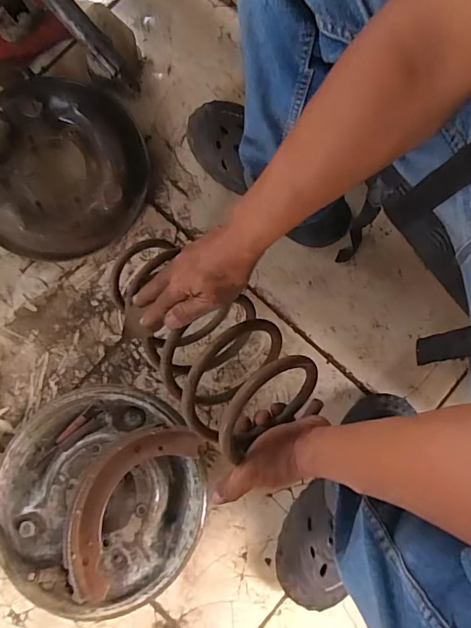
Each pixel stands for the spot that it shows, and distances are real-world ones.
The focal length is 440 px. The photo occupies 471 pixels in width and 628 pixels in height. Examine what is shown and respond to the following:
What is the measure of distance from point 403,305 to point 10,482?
23.42 inches

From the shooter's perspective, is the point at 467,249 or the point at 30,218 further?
the point at 30,218

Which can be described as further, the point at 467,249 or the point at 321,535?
the point at 321,535

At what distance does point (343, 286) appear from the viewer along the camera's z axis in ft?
2.181

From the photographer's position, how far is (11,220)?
640 mm

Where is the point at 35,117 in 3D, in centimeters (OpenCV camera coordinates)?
(-29.5, -29.3, 63.4)

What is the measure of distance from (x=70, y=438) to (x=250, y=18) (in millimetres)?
552

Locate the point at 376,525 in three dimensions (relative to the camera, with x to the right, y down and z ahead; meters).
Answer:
(0.131, 0.193, 0.431)

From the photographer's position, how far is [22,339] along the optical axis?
2.205 feet

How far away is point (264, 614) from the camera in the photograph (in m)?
0.651

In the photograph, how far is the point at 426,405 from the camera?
64.1 cm

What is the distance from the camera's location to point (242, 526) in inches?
25.74

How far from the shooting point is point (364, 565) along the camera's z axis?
1.446ft

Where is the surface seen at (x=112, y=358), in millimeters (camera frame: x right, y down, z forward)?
(-181, 61, 670)

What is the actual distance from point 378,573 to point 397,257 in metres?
0.428

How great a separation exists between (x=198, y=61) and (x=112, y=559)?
72.9 cm

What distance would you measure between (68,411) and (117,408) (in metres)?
0.065

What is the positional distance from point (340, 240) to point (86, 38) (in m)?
0.419

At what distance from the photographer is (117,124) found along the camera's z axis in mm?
651

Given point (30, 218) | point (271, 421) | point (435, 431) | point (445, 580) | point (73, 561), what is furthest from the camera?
point (30, 218)

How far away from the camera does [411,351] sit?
2.143 ft

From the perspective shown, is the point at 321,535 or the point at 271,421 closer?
the point at 271,421

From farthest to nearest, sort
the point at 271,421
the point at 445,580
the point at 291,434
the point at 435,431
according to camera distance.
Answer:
the point at 271,421 → the point at 291,434 → the point at 445,580 → the point at 435,431
